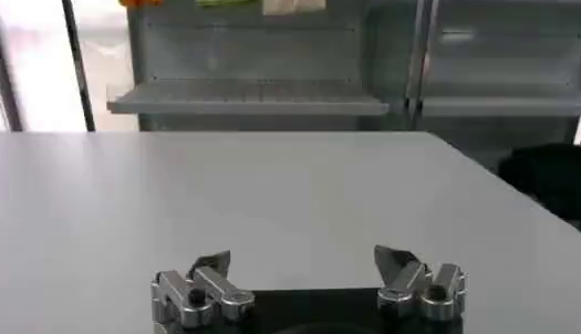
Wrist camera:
| direct distance pixel (81,107)–pixel (21,217) (feet) | 5.3 |
| direct distance pixel (293,70)–pixel (124,96) (feet) | 2.2 |
| direct distance pixel (30,310)–pixel (521,306) (feet) | 1.2 |
| camera depth of pixel (81,107) (feet) | 5.8 |
| estimated depth of pixel (124,96) (feet) | 4.1 |
| foreground pick, pixel (293,70) vs pixel (30,310) | pixel (30,310) |
